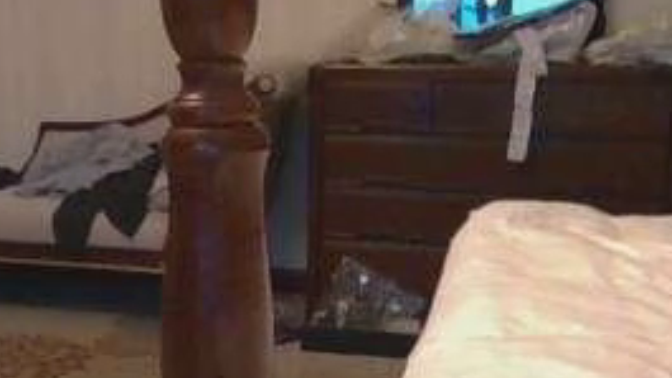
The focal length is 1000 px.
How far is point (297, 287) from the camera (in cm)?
390.6
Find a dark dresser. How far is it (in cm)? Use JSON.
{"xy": [409, 138], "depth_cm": 327.3}
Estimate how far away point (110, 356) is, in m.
3.128
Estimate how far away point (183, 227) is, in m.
0.807
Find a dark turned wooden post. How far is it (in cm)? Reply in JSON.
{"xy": [216, 267], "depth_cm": 81.2}
